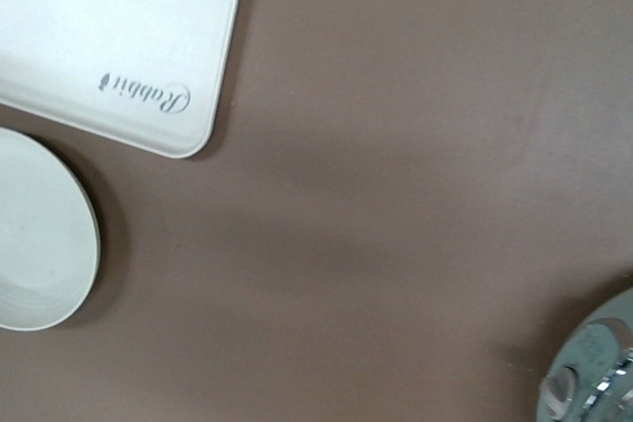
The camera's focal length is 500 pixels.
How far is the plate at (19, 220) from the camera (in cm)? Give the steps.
Physical size ≈ 19.1 cm
Edge pixels: (21, 135), (21, 330)
Size in pixels = 330 − 135 = 195 px
Distance = focal length × physical size / size in pixels = 500 × 19.1 / 195 = 49.0 cm
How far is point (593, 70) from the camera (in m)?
0.374
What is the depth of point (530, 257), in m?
0.417
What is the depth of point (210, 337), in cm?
48.9
